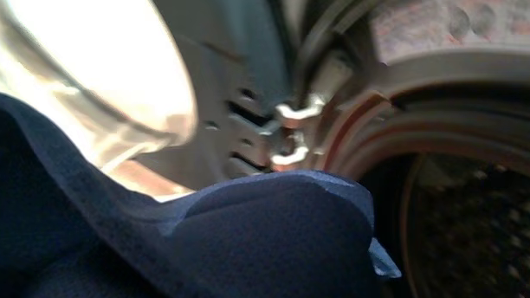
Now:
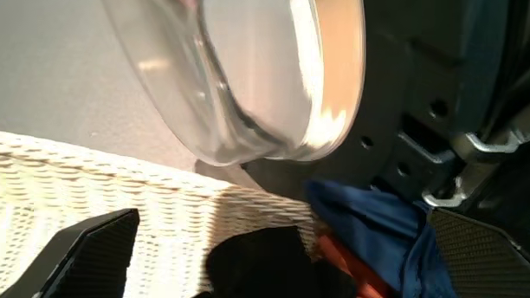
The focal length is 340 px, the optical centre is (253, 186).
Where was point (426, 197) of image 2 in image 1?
[273, 157]
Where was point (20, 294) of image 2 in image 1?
on the gripper
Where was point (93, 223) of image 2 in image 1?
on the gripper
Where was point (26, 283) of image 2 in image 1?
on the gripper
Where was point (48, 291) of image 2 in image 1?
on the gripper
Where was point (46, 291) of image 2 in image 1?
on the gripper
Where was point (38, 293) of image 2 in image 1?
on the gripper
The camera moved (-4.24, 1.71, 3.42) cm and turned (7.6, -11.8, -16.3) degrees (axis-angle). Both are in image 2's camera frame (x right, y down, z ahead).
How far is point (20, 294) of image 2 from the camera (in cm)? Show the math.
Same point in image 1: it moves with the camera, so can't triangulate
Depth by eye: about 6.3 cm
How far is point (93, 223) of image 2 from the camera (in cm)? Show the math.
Same point in image 1: it moves with the camera, so can't triangulate
Depth by eye: about 8.4 cm
